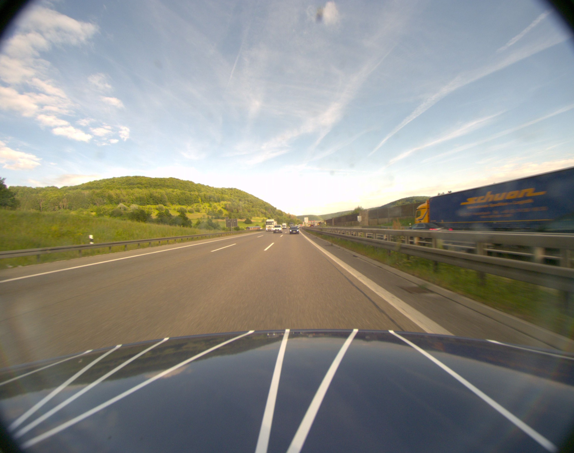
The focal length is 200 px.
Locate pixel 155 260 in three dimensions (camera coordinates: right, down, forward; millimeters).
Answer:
(-7043, 1694, 10680)

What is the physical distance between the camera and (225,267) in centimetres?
845

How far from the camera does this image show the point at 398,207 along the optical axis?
51293 millimetres

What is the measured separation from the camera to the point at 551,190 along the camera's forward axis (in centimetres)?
1122

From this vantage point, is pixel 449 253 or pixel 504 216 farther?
pixel 504 216

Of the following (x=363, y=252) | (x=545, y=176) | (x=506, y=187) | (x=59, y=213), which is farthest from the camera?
(x=59, y=213)

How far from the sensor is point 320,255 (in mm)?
11273

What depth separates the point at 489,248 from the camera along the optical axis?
384 cm

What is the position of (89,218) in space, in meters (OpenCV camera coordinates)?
(-20.48, -1.05, 20.82)

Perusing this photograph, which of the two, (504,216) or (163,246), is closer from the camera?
(504,216)

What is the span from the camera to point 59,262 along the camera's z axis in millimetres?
11148

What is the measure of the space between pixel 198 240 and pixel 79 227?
430 inches

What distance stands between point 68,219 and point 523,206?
35.9m

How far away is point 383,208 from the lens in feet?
190

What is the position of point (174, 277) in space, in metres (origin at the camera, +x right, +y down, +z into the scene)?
(-3.95, 1.69, 7.02)

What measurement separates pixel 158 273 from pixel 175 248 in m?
10.1

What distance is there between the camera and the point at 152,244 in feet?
65.3

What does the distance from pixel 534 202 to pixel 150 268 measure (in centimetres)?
2109

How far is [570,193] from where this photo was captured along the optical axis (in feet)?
34.4

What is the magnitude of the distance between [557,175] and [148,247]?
28754 millimetres

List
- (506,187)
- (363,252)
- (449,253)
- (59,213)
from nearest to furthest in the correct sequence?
(449,253)
(363,252)
(506,187)
(59,213)

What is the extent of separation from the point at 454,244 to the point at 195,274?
25.5ft
